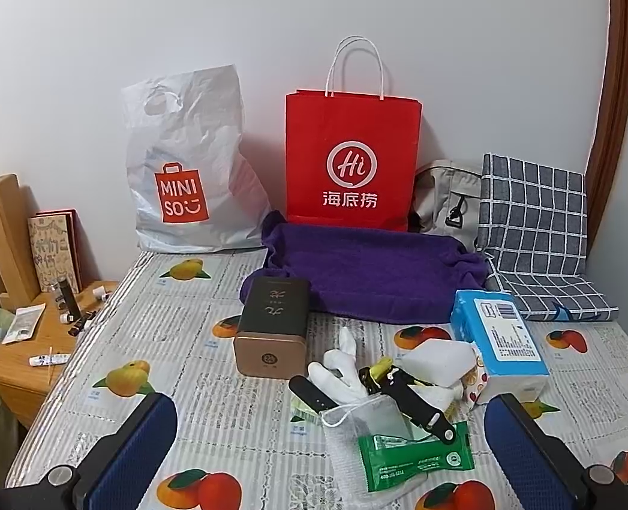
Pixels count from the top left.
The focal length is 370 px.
Tell me how much more distant pixel (309,70) is than the white glove seen at (337,363).
A) 115.5 centimetres
B) 27.7 centimetres
C) 56.5 centimetres
-> B
Along the viewing direction, how far away is the white plastic bag seen at (188,173)?
A) 28.2 centimetres
B) 54.2 centimetres
-> B
Tell me which of the checked cushion seen at (535,233) and the green wipes pack seen at (415,459) sits nearer to the lens.
A) the green wipes pack
B) the checked cushion
-> A
How far are the red paper bag seen at (352,162) and the white glove seen at (337,363) from each other?
A) 72.6 centimetres
B) 36.8 centimetres
-> B
What's the depth of the blue tissue pack seen at (503,345) in this frame?
A) 176.4 centimetres
B) 82.6 centimetres
C) 376.6 centimetres
D) 38.7 centimetres
-> D
how far away is the purple towel-lined tray seen at (373,272) from the camera in this shot
A) 15.4 centimetres
B) 30.7 centimetres
C) 61.1 centimetres
-> C
Which is nearer in depth, the white sponge seen at (436,357) or pixel (355,497)?
A) the white sponge seen at (436,357)
B) pixel (355,497)
-> B
What's the camera depth reading for the grey bag seen at (442,201)?
A) 481.9 centimetres
B) 66.7 centimetres
C) 249.2 centimetres
D) 128.9 centimetres
-> B
